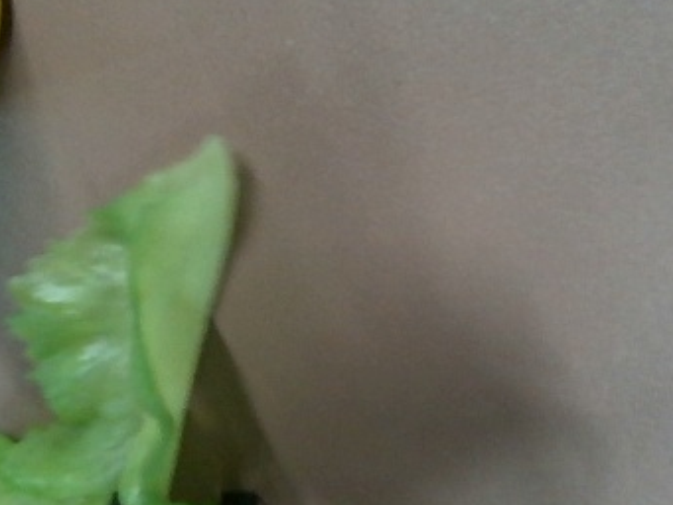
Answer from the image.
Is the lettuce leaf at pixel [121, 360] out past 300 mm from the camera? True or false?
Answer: false
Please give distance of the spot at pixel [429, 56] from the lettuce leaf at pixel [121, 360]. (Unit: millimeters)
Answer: 82 mm
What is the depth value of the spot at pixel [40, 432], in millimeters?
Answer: 159 mm
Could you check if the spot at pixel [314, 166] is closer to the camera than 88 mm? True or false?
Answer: false
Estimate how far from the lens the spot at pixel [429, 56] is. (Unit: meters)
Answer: 0.122 m
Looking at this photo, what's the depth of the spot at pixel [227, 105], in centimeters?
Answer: 13.6 cm
